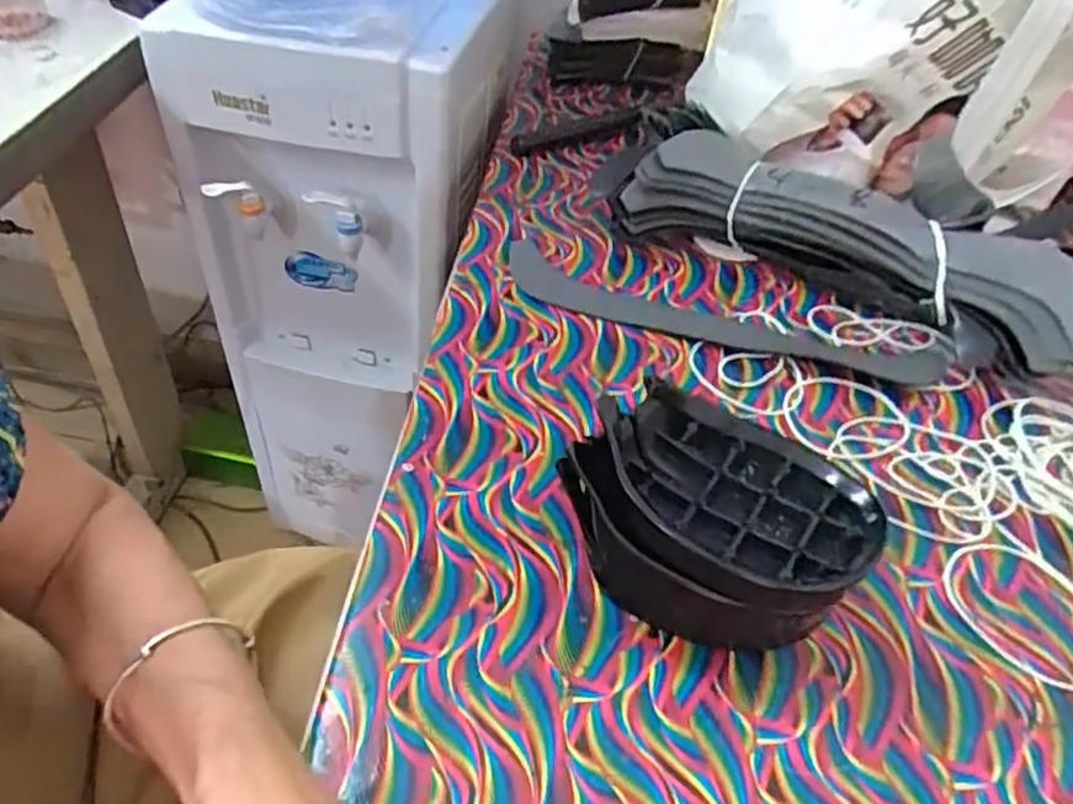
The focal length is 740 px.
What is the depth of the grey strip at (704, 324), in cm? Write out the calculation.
Edge pixels: (508, 267), (942, 378)
Physical size ≈ 30.9 cm
Apparent size = sqrt((942 - 508)^2 + (378 - 267)^2) = 448 px
Distance from the camera = focal length * physical size / apparent size = 740 * 30.9 / 448 = 51.0 cm
